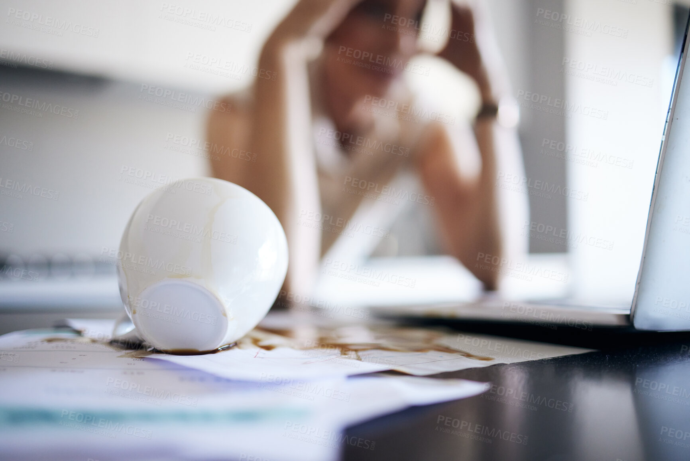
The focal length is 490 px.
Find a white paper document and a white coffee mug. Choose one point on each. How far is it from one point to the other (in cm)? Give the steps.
White paper document: at (353, 351), depth ≈ 27.1 cm
White coffee mug: at (200, 265), depth ≈ 23.7 cm
Gap across the image ≈ 9.0 cm
Depth gap = 27.1 - 23.7 = 3.4 cm
Distance = sqrt(gap across the image^2 + depth gap^2) = sqrt(9.0^2 + 3.4^2) = 9.6 cm
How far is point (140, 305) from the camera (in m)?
0.247
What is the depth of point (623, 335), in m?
0.284
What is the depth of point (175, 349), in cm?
25.7
